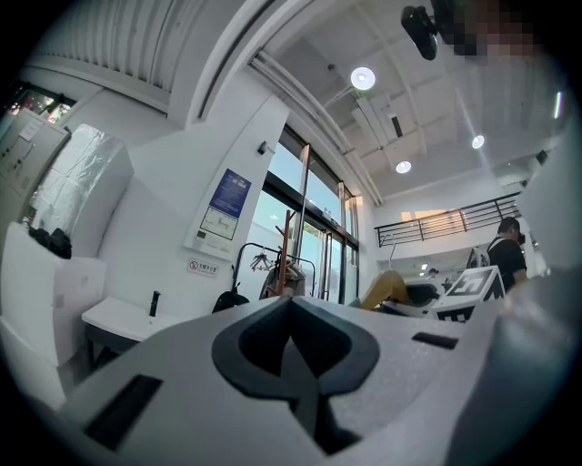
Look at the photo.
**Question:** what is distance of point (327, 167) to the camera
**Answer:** Point (327, 167) sits about 3.80 m away.

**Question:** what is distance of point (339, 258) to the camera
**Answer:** Point (339, 258) sits about 3.19 m away.

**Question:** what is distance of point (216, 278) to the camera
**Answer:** Point (216, 278) sits about 1.05 m away.

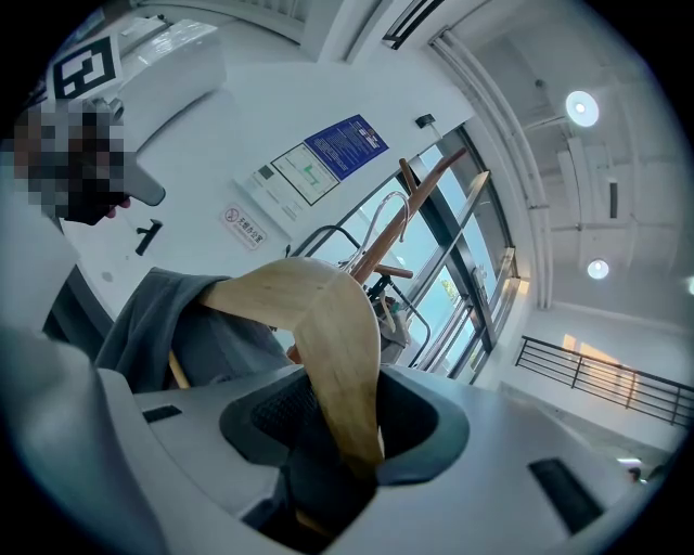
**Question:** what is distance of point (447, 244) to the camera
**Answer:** Point (447, 244) sits about 1.57 m away.

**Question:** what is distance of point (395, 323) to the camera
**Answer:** Point (395, 323) sits about 0.79 m away.

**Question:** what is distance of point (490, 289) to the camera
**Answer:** Point (490, 289) sits about 2.40 m away.

